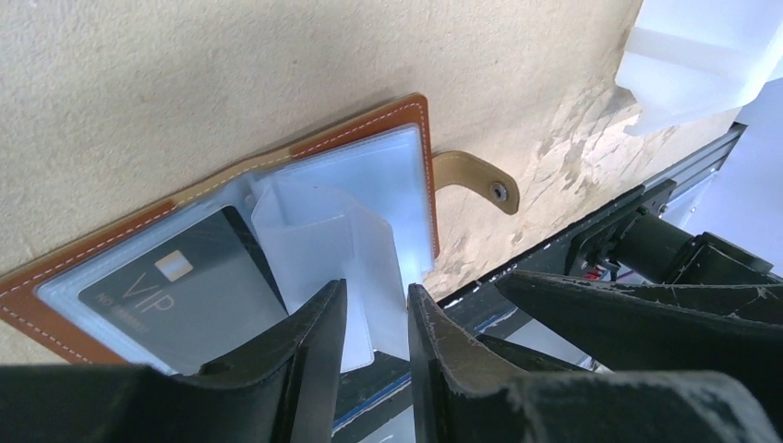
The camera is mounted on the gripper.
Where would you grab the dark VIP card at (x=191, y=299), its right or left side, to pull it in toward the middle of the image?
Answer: right
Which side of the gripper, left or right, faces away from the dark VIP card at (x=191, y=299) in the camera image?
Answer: right
